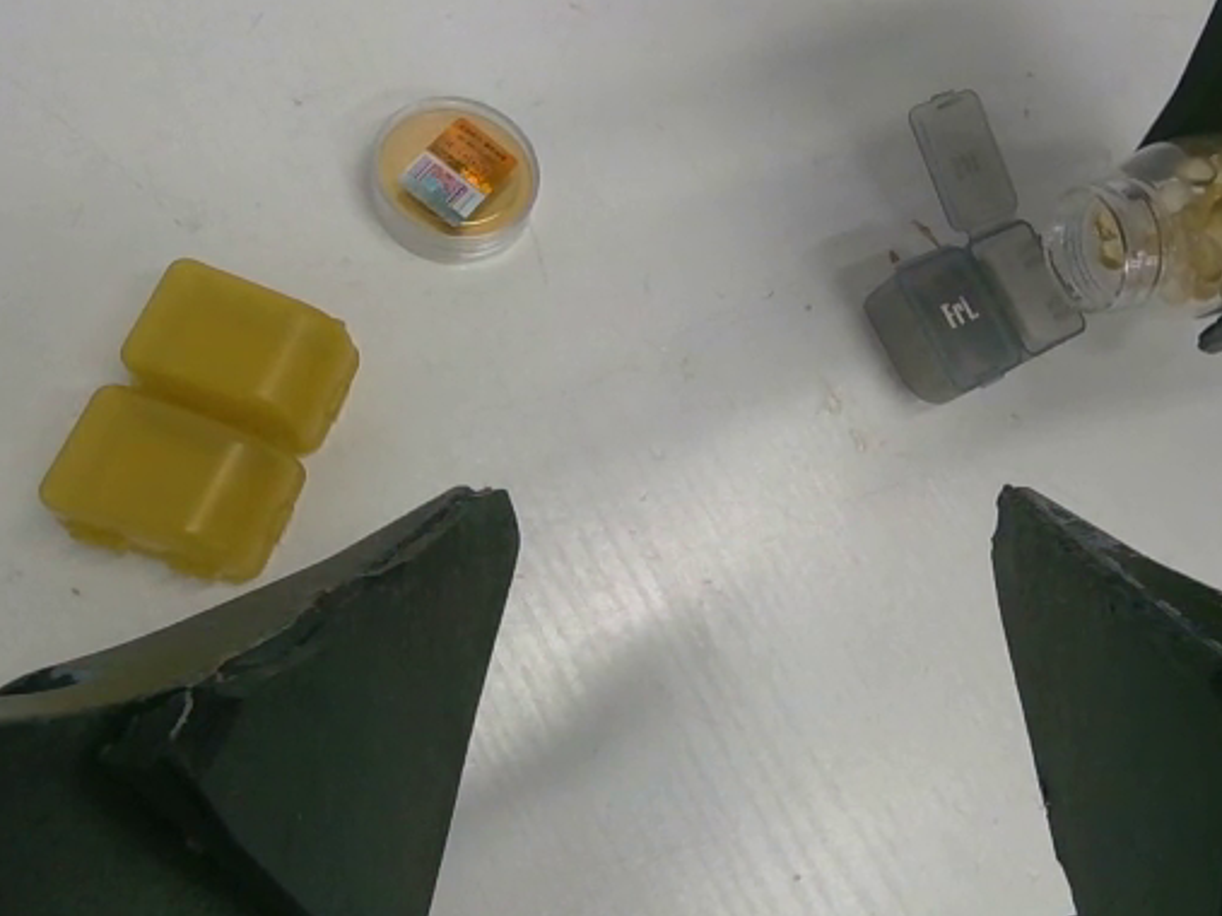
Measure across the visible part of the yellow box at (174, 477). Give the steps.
True size ≈ 2.8 cm
Opposite edges: (145, 553), (198, 416)
Size in the image = √((198 − 145)² + (553 − 416)²) = 147 px
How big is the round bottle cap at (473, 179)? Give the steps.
True size ≈ 3.9 cm
Opposite edges: (372, 179), (538, 179)
Size in the image = 538 − 372 = 166 px
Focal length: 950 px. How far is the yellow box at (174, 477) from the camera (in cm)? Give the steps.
Distance = focal length × true size / size in the image = 950 × 2.8 / 147 = 18.1 cm
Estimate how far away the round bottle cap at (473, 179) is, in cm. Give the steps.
Distance = focal length × true size / size in the image = 950 × 3.9 / 166 = 22.3 cm
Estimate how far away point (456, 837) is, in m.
0.198
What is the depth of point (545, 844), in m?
0.204
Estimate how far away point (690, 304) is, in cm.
25.6
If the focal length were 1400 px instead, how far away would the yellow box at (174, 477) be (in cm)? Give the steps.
Distance = focal length × true size / size in the image = 1400 × 2.8 / 147 = 26.7 cm
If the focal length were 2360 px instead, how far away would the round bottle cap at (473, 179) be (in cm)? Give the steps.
Distance = focal length × true size / size in the image = 2360 × 3.9 / 166 = 55.4 cm
